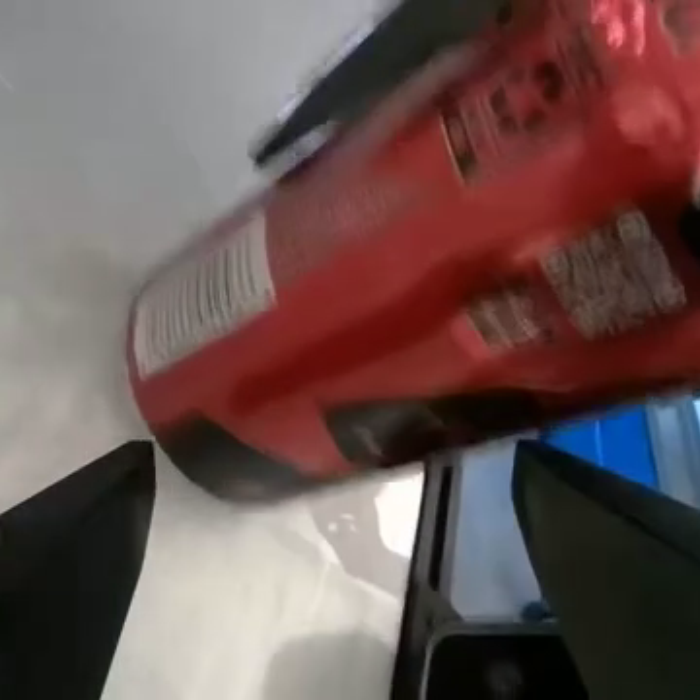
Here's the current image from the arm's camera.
From the wrist camera's point of view, how high or low is the glossy red can seen at (479,253) relative to the gripper's aim?
Options: up 3.9 cm | down 3.9 cm
up 3.9 cm
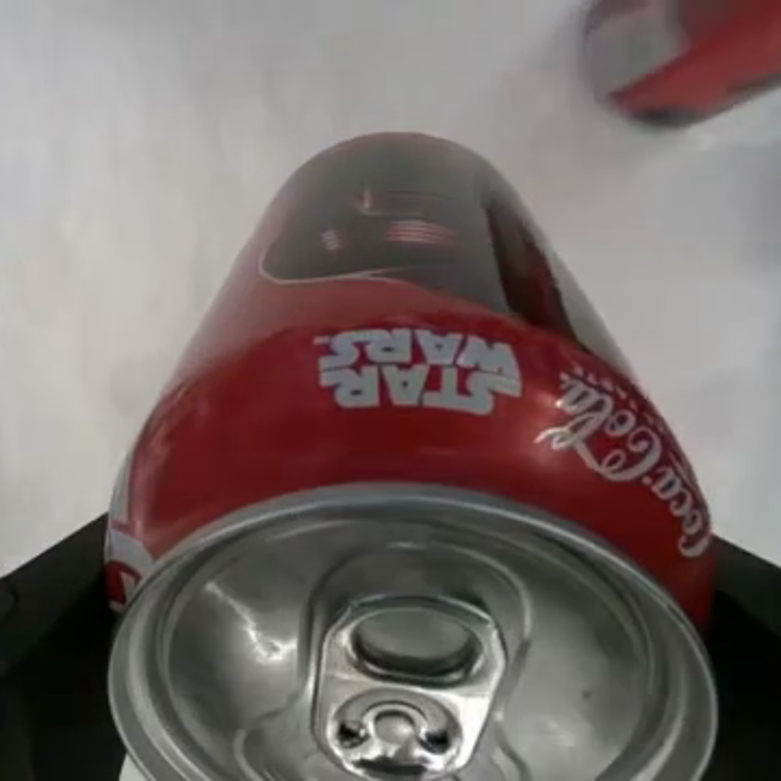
From the wrist camera's point of view, how high or low is the can seen at (424,478) relative to the gripper's aim?
Options: up 2.9 cm | down 2.9 cm
up 2.9 cm
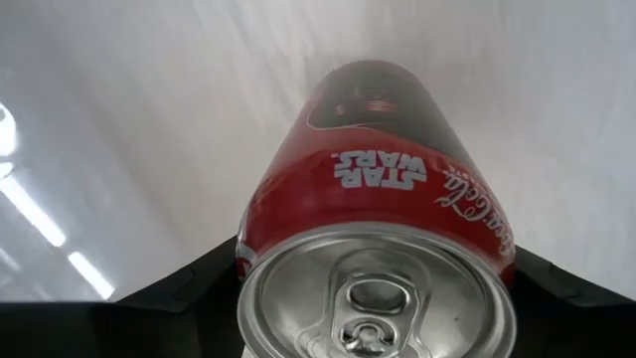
From the wrist camera's point of view, how high or low is the red Coca-Cola can seen at (378,189) relative to the gripper's aim?
Options: up 3.3 cm | down 3.3 cm
up 3.3 cm
